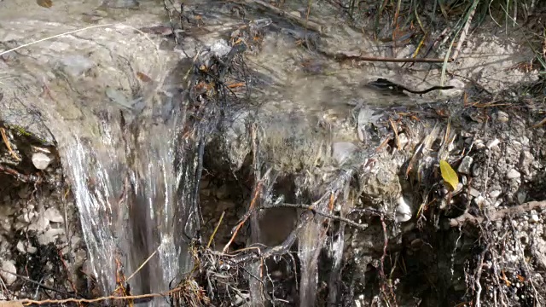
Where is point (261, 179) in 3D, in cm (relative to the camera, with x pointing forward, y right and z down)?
(269, -5, 11)

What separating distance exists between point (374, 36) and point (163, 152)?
4.56 feet

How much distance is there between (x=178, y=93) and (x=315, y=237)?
2.94 ft

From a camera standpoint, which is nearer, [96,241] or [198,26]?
[96,241]

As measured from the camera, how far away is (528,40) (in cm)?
327

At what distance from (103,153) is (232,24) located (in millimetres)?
1135

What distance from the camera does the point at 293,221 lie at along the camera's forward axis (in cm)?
274

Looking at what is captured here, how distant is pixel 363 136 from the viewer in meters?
2.77

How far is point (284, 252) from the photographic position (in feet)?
8.55

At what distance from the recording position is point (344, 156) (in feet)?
8.87

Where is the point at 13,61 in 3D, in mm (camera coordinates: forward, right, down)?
(2869, -1150, -406)

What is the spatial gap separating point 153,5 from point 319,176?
1527 millimetres

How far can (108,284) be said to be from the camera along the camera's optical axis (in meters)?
2.75

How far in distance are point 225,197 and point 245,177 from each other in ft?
0.65

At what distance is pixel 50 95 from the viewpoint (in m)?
2.72

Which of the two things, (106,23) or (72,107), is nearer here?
(72,107)

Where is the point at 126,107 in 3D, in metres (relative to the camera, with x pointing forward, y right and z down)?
(2.85, -0.64, -0.20)

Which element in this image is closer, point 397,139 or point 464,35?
point 397,139

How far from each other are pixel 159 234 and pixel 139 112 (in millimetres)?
545

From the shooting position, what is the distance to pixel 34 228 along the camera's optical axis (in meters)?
2.74

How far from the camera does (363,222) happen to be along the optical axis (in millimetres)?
2783
